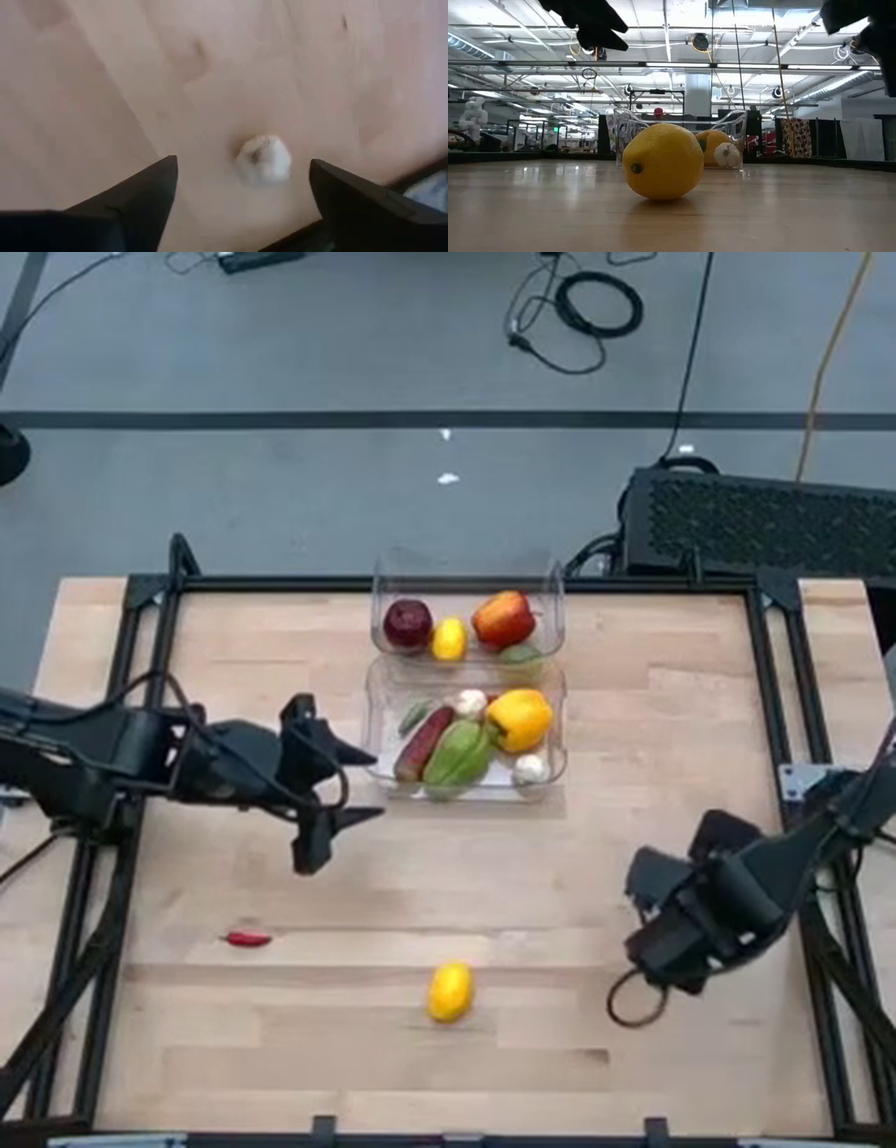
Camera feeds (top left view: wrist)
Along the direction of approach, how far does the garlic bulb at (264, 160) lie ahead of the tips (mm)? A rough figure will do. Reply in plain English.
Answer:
Counting only the direction the gripper points, the garlic bulb at (264, 160) is ahead of the jaw tips by 82 millimetres.
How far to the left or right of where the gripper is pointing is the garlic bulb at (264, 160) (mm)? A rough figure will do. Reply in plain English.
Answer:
The side offset from the fingertips to the garlic bulb at (264, 160) works out to 24 millimetres right.
